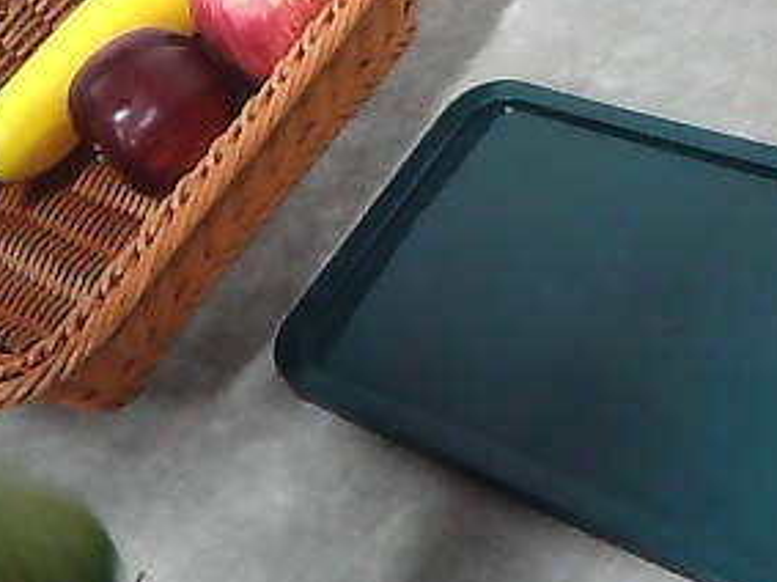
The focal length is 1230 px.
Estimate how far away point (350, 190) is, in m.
0.52
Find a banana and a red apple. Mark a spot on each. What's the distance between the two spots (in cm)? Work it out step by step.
Banana: pixel (20, 138), depth ≈ 53.2 cm
Red apple: pixel (149, 100), depth ≈ 49.2 cm
Offset across the image ≈ 6.6 cm
Depth offset = 53.2 - 49.2 = 4.0 cm
Distance = √(offset across the image² + depth offset²) = √(6.6² + 4.0²) = 7.7 cm
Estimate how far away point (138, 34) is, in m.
0.51
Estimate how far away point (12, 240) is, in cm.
55.1
